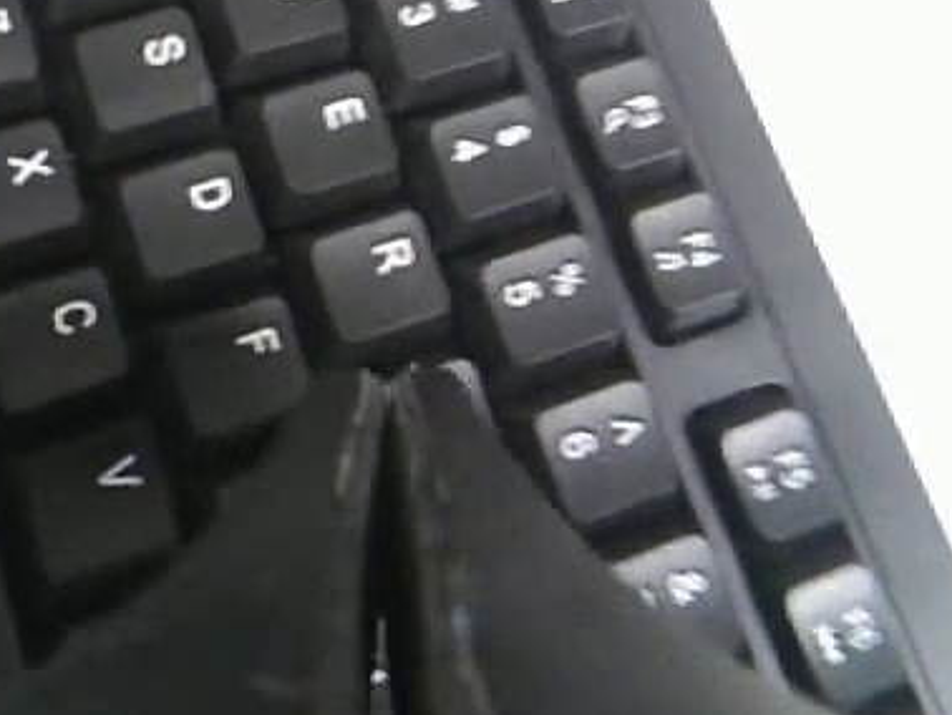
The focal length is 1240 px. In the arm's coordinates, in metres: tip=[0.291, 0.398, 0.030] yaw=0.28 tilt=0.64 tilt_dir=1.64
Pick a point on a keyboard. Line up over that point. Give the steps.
Keyboard: at (109, 31)
Where the gripper would land: (349, 521)
Offset right in the image ~ -0.031 m
Offset up in the image ~ 0.057 m
Image right, in the arm's axes = (cos(yaw), sin(yaw)) = (cos(0.28), sin(0.28)) = (0.961, 0.276)
Image up, in the arm's axes = (-sin(yaw), cos(yaw)) = (-0.276, 0.961)
Move = offset right * image right + offset up * image up = -0.031 * (0.961, 0.276) + 0.057 * (-0.276, 0.961) = (-0.046, 0.046) m
Goal = tip + move = (0.291, 0.398) + (-0.046, 0.046) = (0.245, 0.444) m
Distance to move = sqrt((-0.046)**2 + 0.046**2) = 0.065 m
Lined up to begin with (within 0.02 m)? 0.065 >= 0.02, so no
